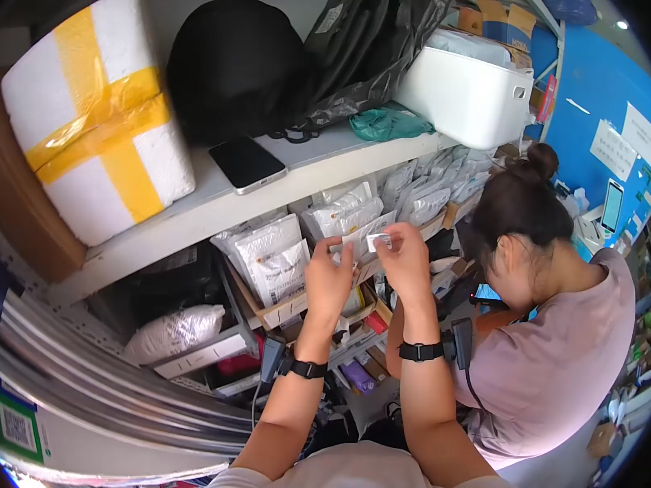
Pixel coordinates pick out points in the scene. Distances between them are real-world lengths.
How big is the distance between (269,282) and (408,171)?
1.284ft

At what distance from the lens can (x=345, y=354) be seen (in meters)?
1.26

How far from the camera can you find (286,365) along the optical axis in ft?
1.07

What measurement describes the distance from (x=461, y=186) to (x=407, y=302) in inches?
14.78

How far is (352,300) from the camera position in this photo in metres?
0.73

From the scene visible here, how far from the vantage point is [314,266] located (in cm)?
37.6

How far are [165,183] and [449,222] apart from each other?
2.058ft

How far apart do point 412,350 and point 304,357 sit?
154 millimetres

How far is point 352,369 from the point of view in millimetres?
1259

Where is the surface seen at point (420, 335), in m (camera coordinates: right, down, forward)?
(0.130, 0.124, 0.306)

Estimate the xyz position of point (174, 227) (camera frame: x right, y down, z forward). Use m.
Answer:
(-0.185, -0.020, 0.267)

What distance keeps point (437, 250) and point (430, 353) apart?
0.55m

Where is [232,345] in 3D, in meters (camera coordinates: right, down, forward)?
(-0.162, 0.180, 0.394)

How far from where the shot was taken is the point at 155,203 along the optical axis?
251mm

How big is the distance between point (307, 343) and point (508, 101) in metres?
0.49

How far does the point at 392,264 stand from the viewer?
1.156ft

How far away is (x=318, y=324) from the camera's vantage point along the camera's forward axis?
0.35 metres

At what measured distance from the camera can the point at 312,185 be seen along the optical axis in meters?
0.33
